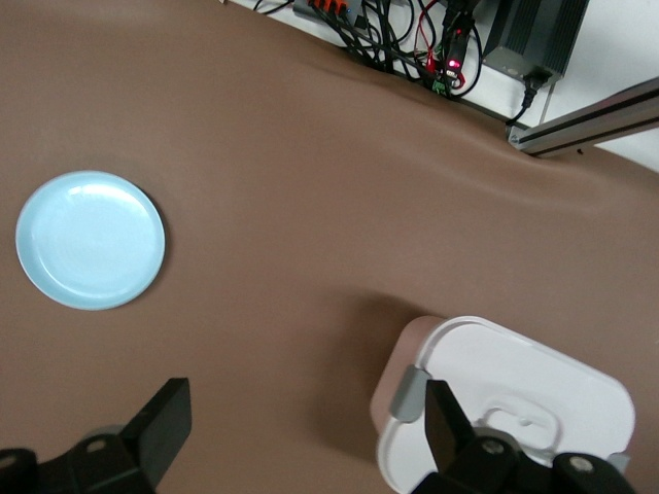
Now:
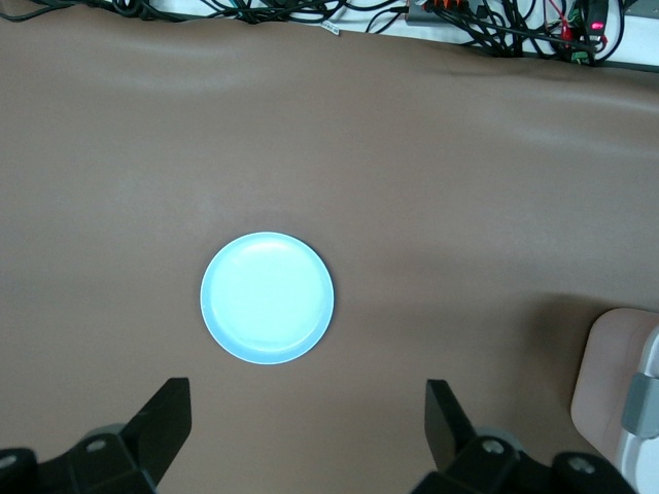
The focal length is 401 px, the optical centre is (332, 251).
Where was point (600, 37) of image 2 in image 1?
[458, 75]
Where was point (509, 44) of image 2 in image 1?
[381, 60]
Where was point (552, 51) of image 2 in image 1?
[417, 76]
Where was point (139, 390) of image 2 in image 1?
out of view
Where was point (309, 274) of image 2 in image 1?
[144, 225]
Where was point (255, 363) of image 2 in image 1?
[67, 306]
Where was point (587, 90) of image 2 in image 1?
[440, 117]
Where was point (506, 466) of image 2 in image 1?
on the gripper
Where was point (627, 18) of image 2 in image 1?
[484, 67]
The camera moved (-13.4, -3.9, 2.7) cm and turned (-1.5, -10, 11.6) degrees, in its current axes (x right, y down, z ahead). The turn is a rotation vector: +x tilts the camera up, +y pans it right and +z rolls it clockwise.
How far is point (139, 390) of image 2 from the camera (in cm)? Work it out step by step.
Match in image 1: out of view, so can't triangulate
Estimated depth ≈ 57.8 cm
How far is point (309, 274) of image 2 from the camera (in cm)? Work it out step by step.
Match in image 1: (144, 225)
Lens distortion: small
Without the rotation = (144, 225) rotated by (1.5, 10, -11.6) degrees = (221, 246)
Parallax in x = 221 − 309 = -88 px
Pixels from centre = 221 − 332 = -111 px
Depth = (focal length × move right − pixels from centre × move ahead) / parallax = (401 × (-13.4) − (-111) × 2.7) / (-88) = (-5373.4 − (-299.7)) / (-88) = -5073.7 / (-88) = 57.7 cm
